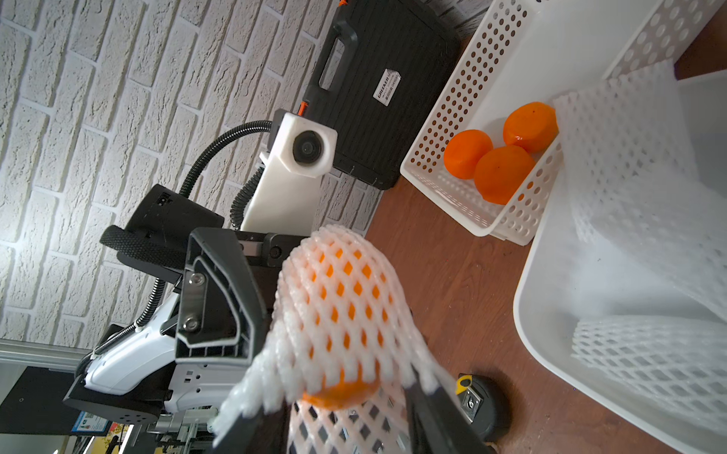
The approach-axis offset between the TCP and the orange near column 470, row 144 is 33.6 centimetres.
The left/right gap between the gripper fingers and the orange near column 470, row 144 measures 17.9 centimetres to the right.
